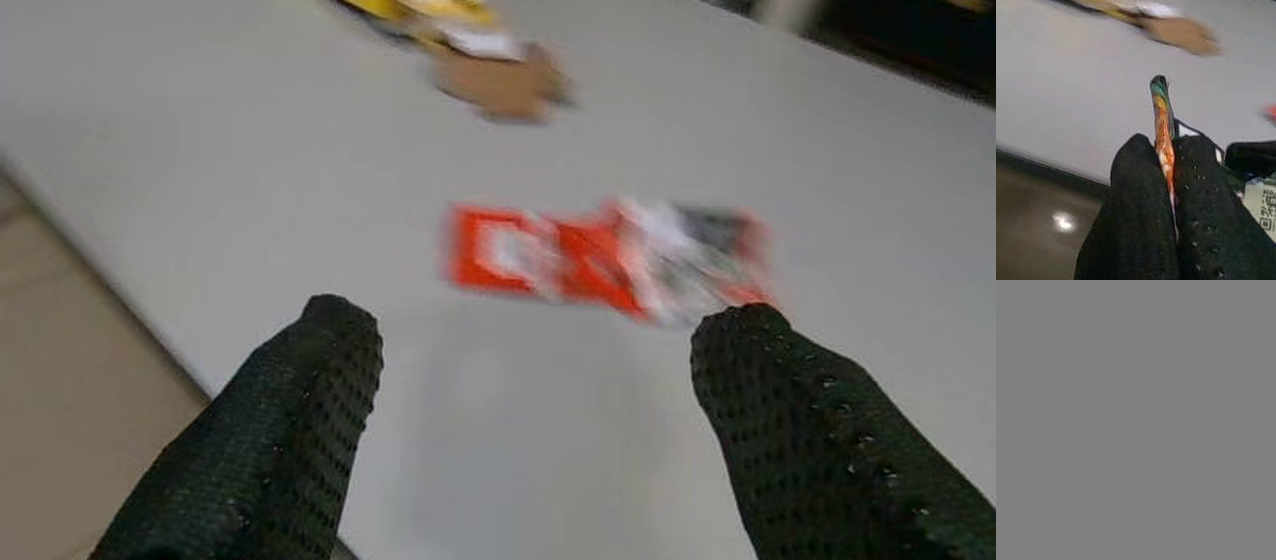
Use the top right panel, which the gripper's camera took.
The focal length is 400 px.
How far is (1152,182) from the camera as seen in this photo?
0.073m

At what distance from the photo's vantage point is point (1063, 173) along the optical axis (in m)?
0.215

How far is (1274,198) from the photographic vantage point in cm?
10.7

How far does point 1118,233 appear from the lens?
64mm

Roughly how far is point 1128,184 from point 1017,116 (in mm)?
193

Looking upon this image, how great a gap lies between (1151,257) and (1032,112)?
21.3 centimetres

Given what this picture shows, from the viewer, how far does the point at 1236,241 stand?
0.062 m

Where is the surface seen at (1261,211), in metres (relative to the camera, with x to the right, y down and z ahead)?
(0.034, 0.020, 0.107)

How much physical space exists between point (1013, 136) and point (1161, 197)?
18.1 centimetres

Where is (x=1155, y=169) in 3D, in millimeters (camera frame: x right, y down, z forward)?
(4, 6, 79)

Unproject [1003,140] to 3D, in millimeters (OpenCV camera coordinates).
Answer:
(-79, 0, 227)

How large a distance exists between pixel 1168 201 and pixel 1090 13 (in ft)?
1.329

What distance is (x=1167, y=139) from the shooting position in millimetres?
92

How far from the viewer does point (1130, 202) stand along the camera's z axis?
0.223ft

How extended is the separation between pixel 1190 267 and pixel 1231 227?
1.1 centimetres

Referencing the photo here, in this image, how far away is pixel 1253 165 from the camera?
0.108 meters

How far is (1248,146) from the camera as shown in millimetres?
107

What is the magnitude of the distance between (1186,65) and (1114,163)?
30.7 cm
